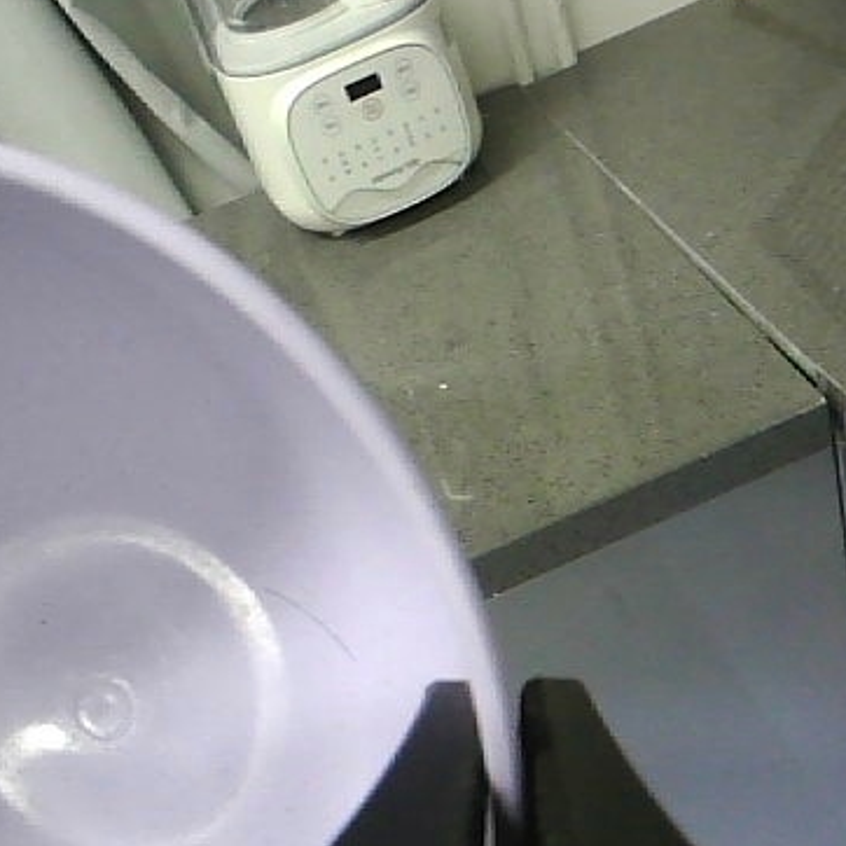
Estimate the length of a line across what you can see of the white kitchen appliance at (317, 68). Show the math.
True span ≈ 18.7 cm
Edges: (230, 103), (441, 19)
Apparent span = √((441 - 230)² + (103 - 19)²) = 227 px
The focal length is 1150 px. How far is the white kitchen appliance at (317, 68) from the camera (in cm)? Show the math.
Distance = focal length · true span / apparent span = 1150 · 18.7 / 227 = 94.7 cm
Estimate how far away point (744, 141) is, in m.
0.965
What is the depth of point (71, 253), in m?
0.133
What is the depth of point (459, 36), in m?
1.146
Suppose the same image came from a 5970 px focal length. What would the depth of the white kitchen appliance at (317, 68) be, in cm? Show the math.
Distance = focal length · true span / apparent span = 5970 · 18.7 / 227 = 491.8 cm
